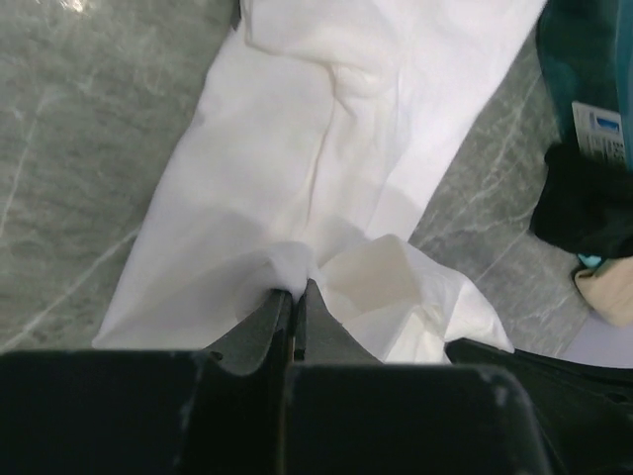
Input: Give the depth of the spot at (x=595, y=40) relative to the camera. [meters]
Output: Estimated at 0.281 meters.
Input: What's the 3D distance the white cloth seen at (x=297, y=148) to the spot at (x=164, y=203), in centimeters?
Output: Close to 8.3 centimeters.
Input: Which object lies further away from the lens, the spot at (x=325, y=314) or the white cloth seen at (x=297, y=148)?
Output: the white cloth seen at (x=297, y=148)
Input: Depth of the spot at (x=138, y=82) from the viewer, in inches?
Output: Depth: 7.3 inches.
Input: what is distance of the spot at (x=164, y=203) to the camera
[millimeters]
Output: About 210 millimeters from the camera.
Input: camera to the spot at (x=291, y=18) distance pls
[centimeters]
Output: 20.0 centimeters.
